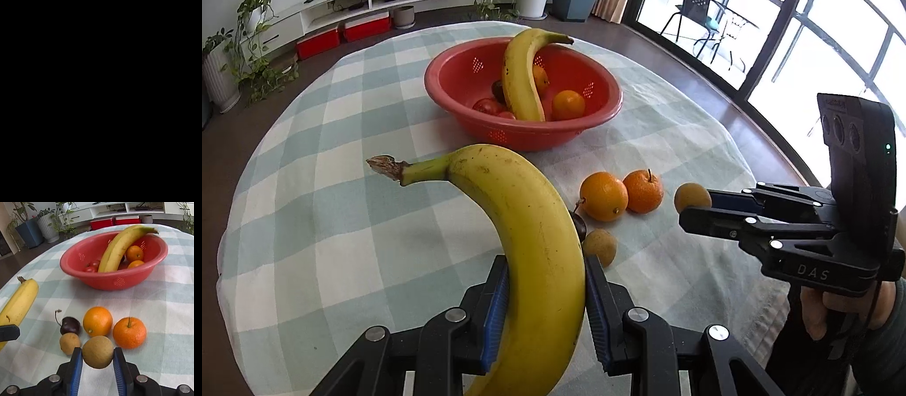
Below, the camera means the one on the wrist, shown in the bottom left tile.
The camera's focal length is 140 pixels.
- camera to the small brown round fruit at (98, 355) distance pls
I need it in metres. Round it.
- 0.10 m
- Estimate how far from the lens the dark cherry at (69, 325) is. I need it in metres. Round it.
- 0.19 m
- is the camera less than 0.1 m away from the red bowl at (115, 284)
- no
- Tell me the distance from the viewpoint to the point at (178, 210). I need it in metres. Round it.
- 1.34 m
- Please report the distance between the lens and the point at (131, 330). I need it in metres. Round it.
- 0.15 m
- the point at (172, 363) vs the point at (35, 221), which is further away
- the point at (35, 221)
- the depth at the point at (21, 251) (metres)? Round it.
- 2.57 m
